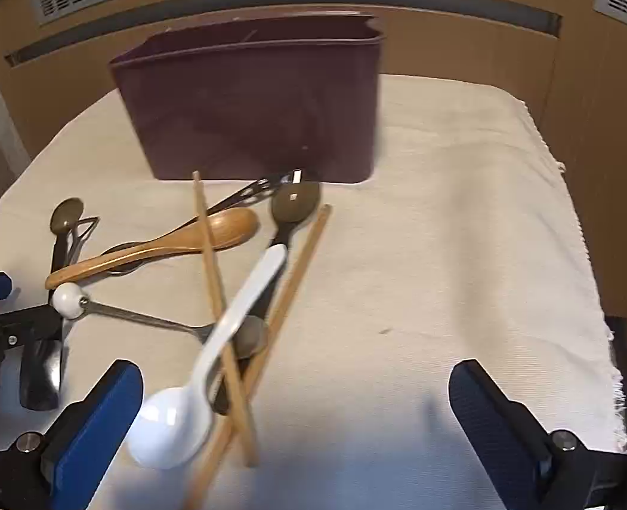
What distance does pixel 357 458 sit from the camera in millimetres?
135

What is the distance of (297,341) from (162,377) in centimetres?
7.0

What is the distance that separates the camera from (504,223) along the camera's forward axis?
0.211 metres

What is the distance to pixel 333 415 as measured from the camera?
0.149 meters

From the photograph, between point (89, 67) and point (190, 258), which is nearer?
point (190, 258)

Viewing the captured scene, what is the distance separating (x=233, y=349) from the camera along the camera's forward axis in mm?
166

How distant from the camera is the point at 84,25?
39.4 cm

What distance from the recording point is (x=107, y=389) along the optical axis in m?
0.084

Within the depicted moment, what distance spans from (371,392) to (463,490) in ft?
0.204

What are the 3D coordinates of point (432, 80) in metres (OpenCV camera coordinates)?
(0.141, -0.202, 0.378)

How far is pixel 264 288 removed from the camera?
0.196 metres

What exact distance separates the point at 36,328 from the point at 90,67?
1.591 ft

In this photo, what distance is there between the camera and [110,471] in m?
0.128

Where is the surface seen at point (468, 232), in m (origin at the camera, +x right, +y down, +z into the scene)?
(0.095, -0.014, 0.212)

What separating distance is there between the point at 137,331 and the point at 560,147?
518mm

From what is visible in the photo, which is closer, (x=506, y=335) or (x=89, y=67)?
(x=506, y=335)

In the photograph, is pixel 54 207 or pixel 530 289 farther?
pixel 54 207
